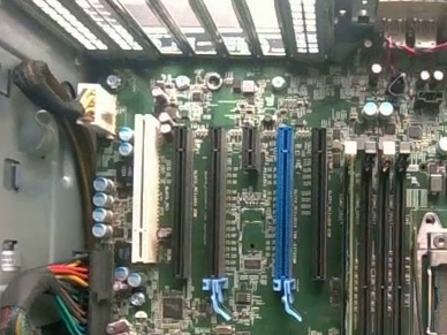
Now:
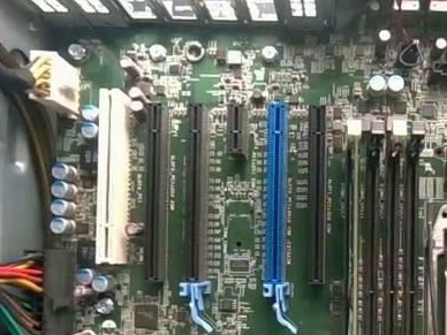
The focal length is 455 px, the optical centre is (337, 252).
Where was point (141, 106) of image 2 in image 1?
[169, 129]
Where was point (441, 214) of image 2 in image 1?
[425, 220]
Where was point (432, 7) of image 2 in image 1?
[417, 44]
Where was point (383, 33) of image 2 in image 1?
[375, 67]
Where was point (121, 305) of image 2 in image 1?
[151, 298]
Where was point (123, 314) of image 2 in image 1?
[153, 306]
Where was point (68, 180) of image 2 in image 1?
[107, 191]
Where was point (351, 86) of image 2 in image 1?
[348, 111]
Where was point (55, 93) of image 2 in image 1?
[98, 119]
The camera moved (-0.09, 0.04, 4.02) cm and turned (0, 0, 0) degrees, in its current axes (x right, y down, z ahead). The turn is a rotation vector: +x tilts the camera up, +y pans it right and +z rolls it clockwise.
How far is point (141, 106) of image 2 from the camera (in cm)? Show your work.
Same point in image 1: (169, 129)
Lens distortion: small
Corrected for the turn = (169, 129) rotated by (0, 0, 0) degrees = (169, 129)
Disparity in x = 169 - 141 = 28 px
Pixels from centre = 169 - 337 = -168 px
Depth = (focal length * move right - pixels from centre * move ahead) / disparity = (455 * (-0.09) - (-168) * 4.02) / 28 = (-40.95 - (-675.36)) / 28 = 634.41 / 28 = 22.7 cm
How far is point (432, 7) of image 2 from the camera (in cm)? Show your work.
Same point in image 1: (417, 44)
Lens distortion: small
Corrected for the turn = (417, 44) rotated by (0, 0, 0) degrees = (417, 44)
Disparity in y = 44 - 7 = 37 px
Pixels from centre = 44 - 252 = -208 px
Depth = (focal length * move down - pixels from centre * move ahead) / disparity = (455 * 0.04 - (-208) * 4.02) / 37 = (18.2 - (-836.16)) / 37 = 854.36 / 37 = 23.1 cm
